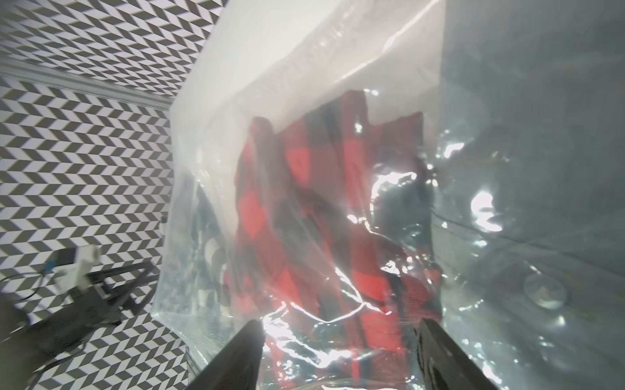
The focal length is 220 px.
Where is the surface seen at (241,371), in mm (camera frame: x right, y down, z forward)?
(-24, 54, 72)

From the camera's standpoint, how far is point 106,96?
1.898 feet

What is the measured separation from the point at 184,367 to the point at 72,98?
2.514ft

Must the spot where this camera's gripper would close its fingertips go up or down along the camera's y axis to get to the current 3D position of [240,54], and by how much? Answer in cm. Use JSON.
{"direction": "up", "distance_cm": 24.3}

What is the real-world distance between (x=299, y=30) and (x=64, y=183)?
0.690 m

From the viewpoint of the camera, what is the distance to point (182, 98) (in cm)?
52.8

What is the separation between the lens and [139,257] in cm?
64.1

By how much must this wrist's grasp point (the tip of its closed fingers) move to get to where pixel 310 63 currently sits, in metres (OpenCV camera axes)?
(-0.004, -0.172, 0.119)

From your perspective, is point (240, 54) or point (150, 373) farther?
point (150, 373)

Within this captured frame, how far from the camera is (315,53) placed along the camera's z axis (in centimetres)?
20.8

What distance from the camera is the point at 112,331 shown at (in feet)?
1.865

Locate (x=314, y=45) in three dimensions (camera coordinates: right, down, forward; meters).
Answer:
(0.001, -0.134, 0.209)

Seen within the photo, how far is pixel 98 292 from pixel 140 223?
1.056 ft

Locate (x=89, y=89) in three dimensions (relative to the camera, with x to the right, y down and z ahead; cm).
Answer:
(-57.2, -25.4, 55.6)

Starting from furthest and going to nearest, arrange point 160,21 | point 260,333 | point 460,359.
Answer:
point 160,21 → point 260,333 → point 460,359

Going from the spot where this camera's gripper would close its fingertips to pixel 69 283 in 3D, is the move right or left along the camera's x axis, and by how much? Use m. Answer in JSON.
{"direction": "left", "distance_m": 0.385}

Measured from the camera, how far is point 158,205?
0.671 meters

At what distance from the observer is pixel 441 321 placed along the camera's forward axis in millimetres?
142

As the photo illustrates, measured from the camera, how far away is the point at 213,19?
395 millimetres

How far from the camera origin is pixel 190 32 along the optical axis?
1.392 ft

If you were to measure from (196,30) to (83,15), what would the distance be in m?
0.190

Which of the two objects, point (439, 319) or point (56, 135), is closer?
point (439, 319)

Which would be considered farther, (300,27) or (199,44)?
(199,44)

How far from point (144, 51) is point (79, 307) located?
0.476 metres

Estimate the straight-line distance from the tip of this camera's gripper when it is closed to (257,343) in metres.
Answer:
0.025

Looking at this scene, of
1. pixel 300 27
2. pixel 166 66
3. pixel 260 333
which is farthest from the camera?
pixel 166 66

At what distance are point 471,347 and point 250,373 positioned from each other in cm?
13.3
